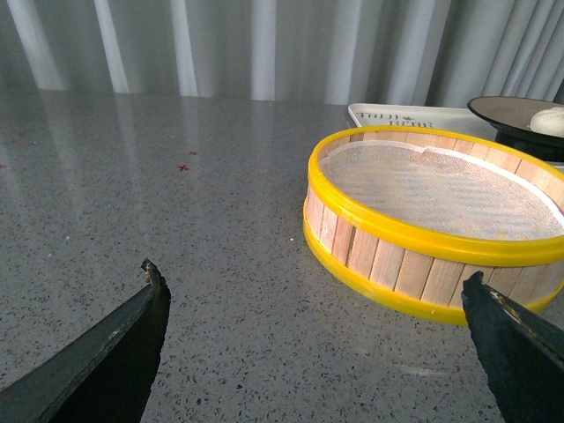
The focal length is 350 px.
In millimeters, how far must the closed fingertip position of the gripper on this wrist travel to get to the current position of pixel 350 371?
126

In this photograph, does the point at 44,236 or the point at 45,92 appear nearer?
the point at 44,236

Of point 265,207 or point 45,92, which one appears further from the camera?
point 45,92

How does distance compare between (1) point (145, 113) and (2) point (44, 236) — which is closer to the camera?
(2) point (44, 236)

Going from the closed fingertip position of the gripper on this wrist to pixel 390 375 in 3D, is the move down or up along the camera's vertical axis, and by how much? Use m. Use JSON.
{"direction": "down", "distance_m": 0.070}

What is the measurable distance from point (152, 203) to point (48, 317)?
151mm

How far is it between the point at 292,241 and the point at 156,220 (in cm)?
12.8

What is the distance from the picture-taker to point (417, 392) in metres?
0.194

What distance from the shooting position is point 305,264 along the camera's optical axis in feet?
0.928

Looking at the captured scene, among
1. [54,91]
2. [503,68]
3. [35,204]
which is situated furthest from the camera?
[54,91]

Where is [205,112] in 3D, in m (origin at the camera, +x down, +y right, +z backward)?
(-0.188, -0.137, -0.632)

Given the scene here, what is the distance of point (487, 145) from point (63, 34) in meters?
0.747

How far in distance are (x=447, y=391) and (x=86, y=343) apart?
0.642 ft

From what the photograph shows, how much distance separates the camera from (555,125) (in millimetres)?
427

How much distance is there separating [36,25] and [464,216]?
77.2cm

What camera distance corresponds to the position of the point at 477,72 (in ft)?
2.199

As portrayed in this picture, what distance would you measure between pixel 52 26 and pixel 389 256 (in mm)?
753

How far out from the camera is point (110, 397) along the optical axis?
0.234 ft

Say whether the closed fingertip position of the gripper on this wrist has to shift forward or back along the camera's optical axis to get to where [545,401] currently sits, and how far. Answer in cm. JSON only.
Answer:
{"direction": "back", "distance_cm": 2.9}

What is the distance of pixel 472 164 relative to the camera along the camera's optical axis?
0.374 meters

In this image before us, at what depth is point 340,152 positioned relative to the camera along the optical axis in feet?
1.184

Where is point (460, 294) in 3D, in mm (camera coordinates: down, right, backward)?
(50, 114, -223)

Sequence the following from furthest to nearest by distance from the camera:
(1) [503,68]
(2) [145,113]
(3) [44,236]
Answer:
(1) [503,68], (2) [145,113], (3) [44,236]

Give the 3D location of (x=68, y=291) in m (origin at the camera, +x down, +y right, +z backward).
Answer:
(0.052, -0.151, -0.246)

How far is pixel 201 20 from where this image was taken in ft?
2.089

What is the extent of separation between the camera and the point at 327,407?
185mm

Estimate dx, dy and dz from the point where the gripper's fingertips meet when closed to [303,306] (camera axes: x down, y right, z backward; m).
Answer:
(0.041, 0.006, -0.143)
